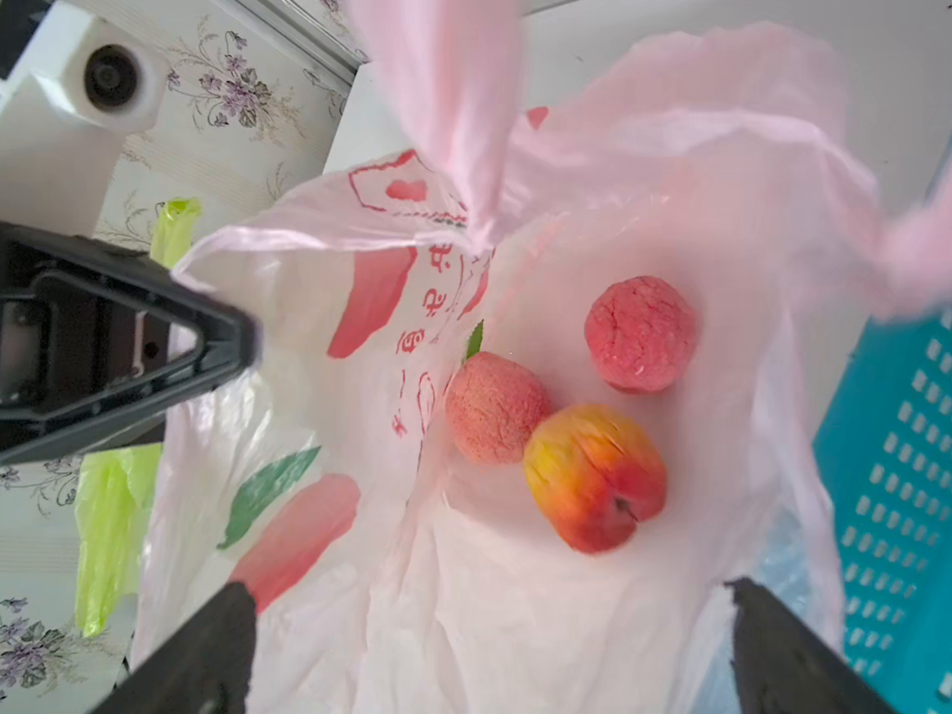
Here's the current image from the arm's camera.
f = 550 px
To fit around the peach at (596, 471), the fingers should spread 63 mm.
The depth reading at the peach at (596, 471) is 268 mm.
